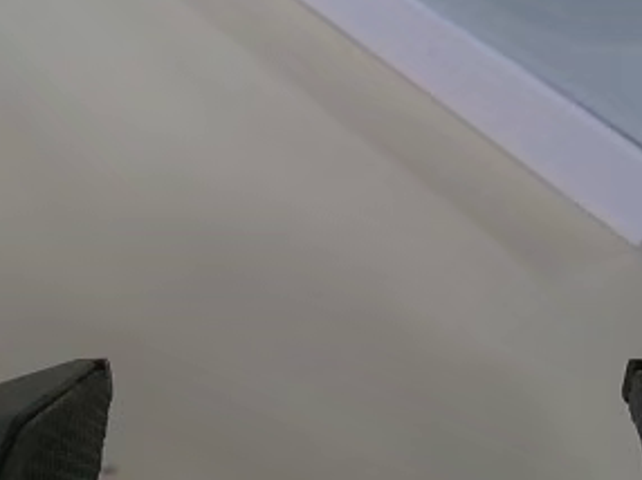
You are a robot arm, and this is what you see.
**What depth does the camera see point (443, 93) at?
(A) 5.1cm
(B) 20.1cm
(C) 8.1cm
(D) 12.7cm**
(B)

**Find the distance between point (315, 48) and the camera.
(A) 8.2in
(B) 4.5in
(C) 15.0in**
(A)

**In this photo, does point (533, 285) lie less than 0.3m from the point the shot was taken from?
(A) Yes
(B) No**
(A)

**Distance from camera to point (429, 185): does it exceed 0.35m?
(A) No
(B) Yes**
(A)

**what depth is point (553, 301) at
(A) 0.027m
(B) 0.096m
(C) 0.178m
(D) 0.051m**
(C)

